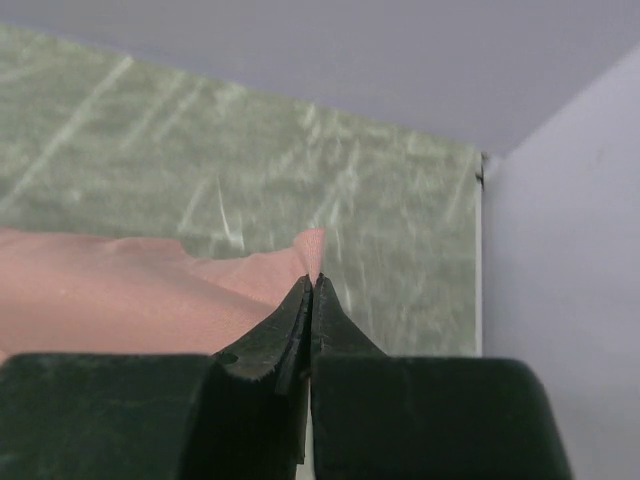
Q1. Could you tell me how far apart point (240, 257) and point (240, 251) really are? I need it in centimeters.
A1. Roughly 0.5 centimeters in a straight line.

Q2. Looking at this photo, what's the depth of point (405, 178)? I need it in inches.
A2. About 14.0 inches.

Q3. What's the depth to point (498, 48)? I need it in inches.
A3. It's roughly 11.2 inches from the lens.

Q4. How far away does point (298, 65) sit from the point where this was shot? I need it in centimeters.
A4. Somewhere near 32.4 centimeters.

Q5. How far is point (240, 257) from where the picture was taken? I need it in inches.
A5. Maybe 11.8 inches.

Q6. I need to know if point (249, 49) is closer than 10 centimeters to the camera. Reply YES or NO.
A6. NO

